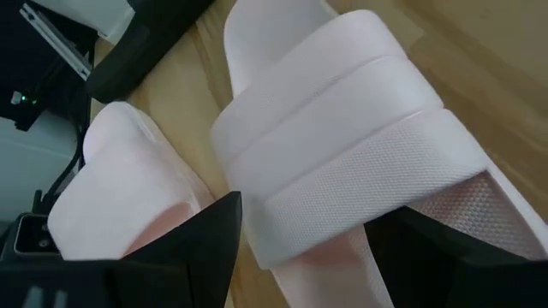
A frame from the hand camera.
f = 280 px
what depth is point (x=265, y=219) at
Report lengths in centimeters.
11.4
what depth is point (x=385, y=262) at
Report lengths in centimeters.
8.7
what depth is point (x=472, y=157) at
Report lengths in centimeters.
8.5
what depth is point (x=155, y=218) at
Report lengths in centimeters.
16.3
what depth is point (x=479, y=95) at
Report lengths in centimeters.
12.3
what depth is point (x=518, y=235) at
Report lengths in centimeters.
9.2
